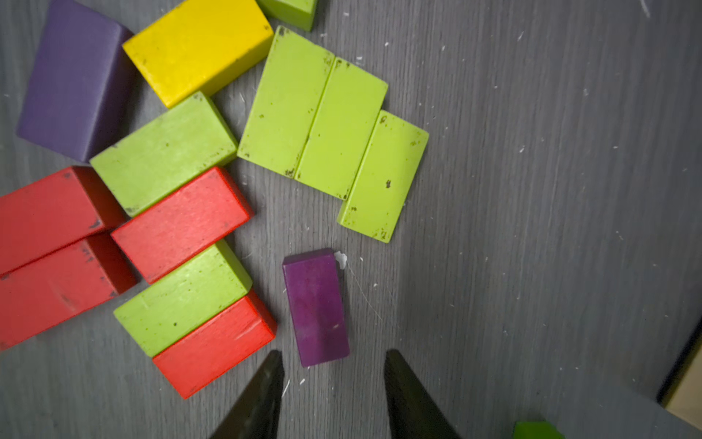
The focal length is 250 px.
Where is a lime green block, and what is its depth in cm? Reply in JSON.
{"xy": [186, 142], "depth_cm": 11.5}
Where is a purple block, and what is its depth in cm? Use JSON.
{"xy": [310, 273], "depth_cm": 13.2}
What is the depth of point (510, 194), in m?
0.154
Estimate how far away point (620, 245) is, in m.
0.168
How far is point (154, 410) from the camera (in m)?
0.144
